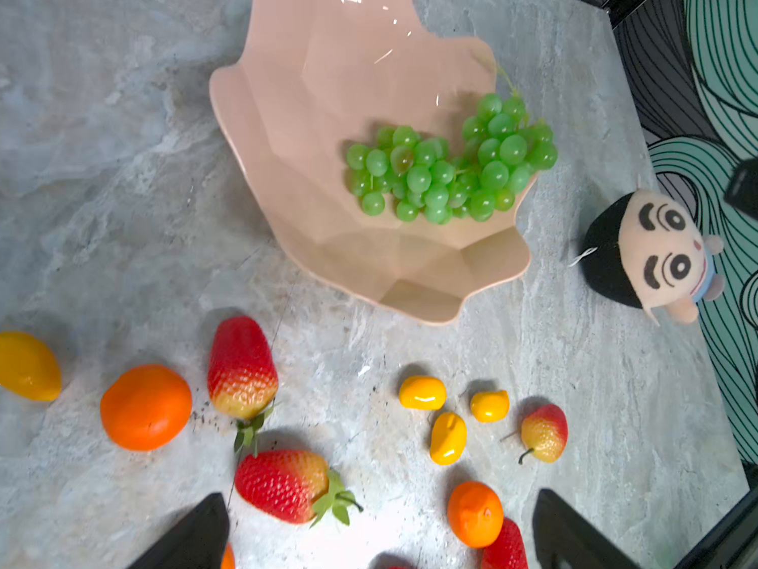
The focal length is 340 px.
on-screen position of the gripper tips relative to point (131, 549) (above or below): Above
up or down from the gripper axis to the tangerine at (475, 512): Down
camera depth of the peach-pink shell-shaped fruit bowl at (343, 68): 27.6 centimetres
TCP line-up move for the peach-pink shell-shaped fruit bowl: Left: 3.1 centimetres, up: 12.8 centimetres
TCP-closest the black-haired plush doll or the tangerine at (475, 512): The tangerine
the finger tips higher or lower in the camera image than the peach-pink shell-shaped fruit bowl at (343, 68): Lower
